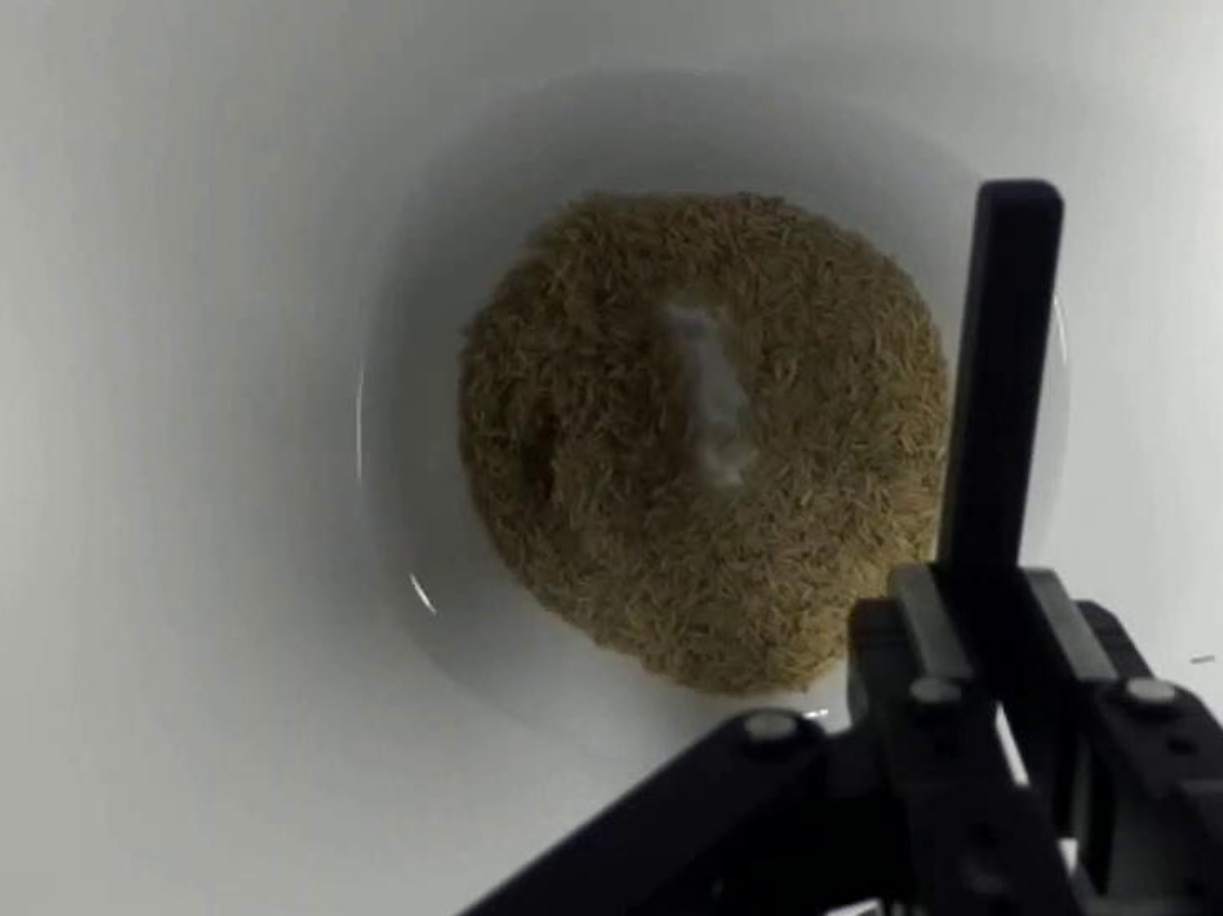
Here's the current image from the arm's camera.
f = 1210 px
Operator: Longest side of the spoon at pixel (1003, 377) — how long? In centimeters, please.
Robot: Roughly 5.5cm.
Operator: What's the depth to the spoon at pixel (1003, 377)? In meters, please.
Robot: 0.160m.
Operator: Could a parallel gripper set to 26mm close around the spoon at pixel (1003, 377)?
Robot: Yes
